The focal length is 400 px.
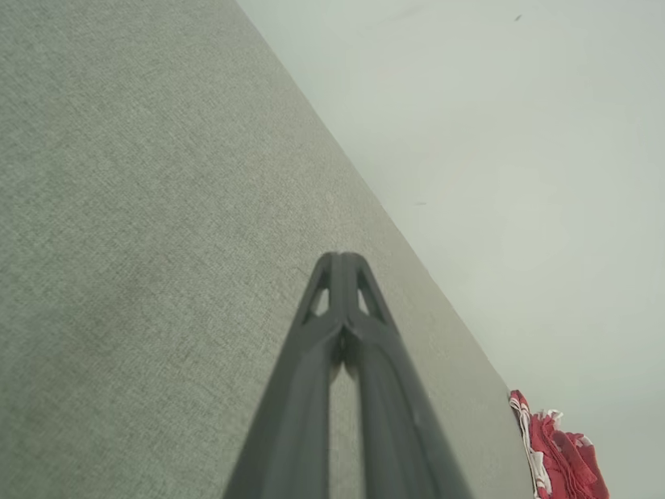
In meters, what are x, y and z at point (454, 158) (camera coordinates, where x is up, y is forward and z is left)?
(0.151, 0.642, -0.200)

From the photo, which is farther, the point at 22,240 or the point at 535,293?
the point at 535,293

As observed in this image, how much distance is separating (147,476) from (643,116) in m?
0.744

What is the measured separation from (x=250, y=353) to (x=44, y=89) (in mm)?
155

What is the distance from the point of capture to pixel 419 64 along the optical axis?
571 millimetres

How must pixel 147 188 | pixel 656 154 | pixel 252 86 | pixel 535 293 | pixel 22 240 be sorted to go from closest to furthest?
pixel 22 240 → pixel 147 188 → pixel 252 86 → pixel 656 154 → pixel 535 293

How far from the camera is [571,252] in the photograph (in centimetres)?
71.5

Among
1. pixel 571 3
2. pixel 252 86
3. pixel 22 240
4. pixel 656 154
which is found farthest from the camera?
pixel 656 154

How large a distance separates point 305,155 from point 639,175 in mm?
591

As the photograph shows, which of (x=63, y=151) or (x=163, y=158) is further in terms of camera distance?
(x=163, y=158)

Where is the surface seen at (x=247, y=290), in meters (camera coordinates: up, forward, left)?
(-0.023, 0.215, 0.047)

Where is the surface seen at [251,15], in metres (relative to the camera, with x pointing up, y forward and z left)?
(0.340, 0.556, 0.117)

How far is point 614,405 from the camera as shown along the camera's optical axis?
36.79 inches

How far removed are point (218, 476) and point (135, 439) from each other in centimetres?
4.2

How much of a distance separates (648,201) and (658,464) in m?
0.866

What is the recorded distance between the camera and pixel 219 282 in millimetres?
202

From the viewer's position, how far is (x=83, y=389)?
13.6 centimetres

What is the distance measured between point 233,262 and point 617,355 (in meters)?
0.955

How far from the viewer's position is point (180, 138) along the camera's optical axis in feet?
0.724

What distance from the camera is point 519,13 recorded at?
0.521 meters

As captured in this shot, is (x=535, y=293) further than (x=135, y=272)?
Yes

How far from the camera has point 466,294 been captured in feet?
2.615

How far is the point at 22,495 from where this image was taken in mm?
110
